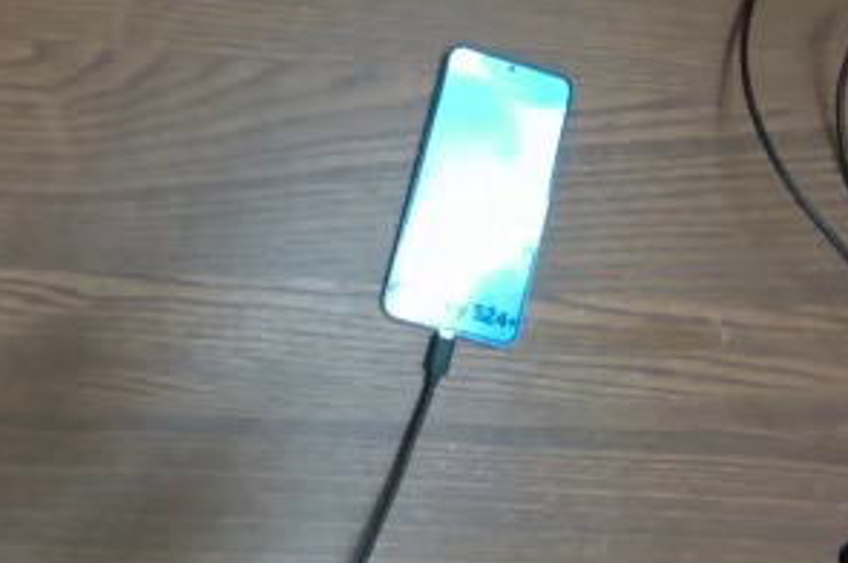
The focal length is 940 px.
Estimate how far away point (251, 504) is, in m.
0.476
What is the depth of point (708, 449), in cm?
51.8
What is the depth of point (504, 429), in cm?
50.3
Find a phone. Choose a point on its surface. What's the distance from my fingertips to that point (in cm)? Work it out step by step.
Where the fingertips would meet: pixel (346, 544), depth: about 9.5 cm
Phone: pixel (458, 280), depth: about 50.5 cm
Forward = object depth - fingertip depth = 50.5 - 9.5 = 41.0 cm
Right of the fingertips: about 5.6 cm
Down from the fingertips: about 0.2 cm
Straight-line distance = sqrt(forward^2 + right^2 + down^2) = sqrt(41.0^2 + 5.6^2 + 0.2^2) = 41.4 cm
